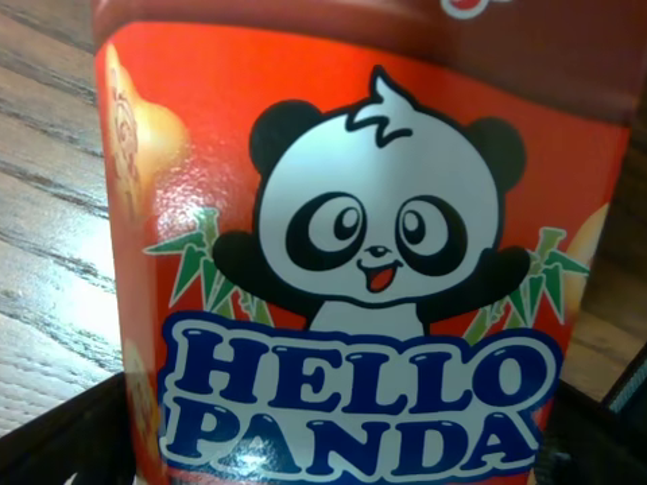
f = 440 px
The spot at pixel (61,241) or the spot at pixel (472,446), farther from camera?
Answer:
spot at pixel (61,241)
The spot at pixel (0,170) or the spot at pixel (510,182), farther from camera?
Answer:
spot at pixel (0,170)
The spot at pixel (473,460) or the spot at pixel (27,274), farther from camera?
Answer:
spot at pixel (27,274)
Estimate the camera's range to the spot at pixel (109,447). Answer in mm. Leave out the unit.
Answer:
83
